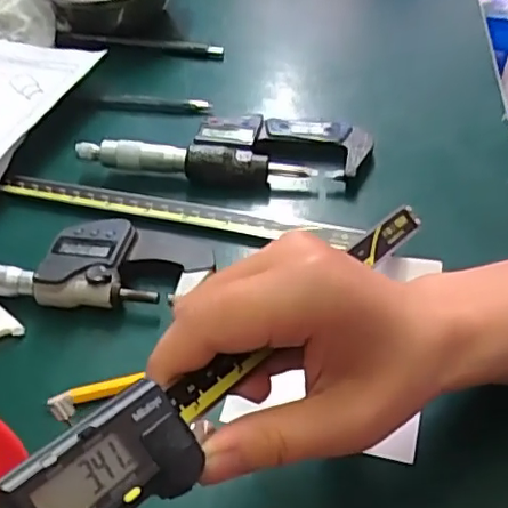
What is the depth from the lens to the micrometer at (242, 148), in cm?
42.5
